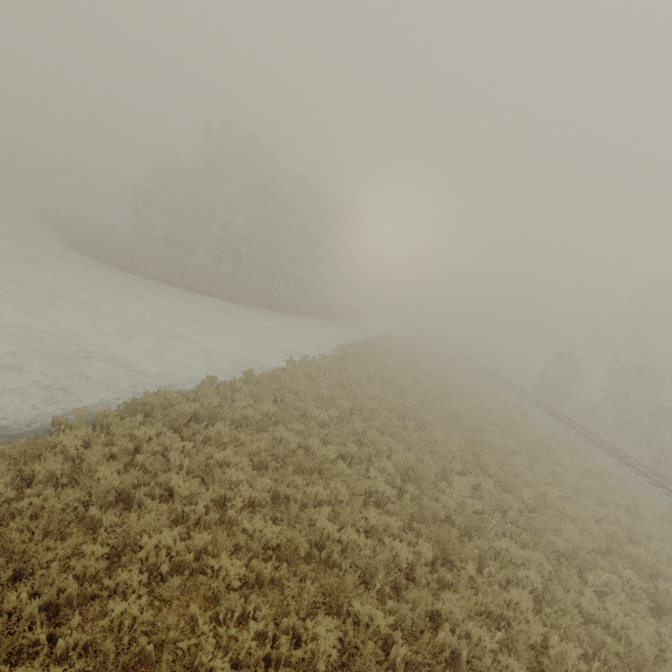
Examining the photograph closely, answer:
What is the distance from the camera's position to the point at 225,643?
451cm

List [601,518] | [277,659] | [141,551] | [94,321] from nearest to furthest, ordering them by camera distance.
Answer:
[277,659], [141,551], [601,518], [94,321]

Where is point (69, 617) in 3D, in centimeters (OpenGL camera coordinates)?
(-318, -336, -437)

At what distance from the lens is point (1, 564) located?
14.8ft

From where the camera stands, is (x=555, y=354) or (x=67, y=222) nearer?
(x=555, y=354)

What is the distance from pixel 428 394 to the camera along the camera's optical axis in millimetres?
21466

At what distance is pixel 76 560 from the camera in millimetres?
4942

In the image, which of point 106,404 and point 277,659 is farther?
point 106,404

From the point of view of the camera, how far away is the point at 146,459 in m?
7.64

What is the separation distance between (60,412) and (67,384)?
188 cm

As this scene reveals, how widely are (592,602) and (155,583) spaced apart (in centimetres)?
947

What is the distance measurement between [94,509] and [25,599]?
1.65m

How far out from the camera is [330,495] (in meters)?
8.45

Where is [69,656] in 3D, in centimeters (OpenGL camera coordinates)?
(-297, -358, -407)

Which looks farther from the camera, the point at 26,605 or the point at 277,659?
the point at 277,659

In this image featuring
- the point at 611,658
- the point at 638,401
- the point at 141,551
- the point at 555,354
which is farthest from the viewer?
the point at 555,354

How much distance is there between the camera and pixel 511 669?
18.1ft

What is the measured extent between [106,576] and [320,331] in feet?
96.7

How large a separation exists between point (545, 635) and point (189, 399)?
9.85 meters

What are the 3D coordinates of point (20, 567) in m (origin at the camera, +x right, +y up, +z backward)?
(-4.04, -2.96, -4.71)

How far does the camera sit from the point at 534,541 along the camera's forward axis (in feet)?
30.1

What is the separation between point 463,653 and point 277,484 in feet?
14.7
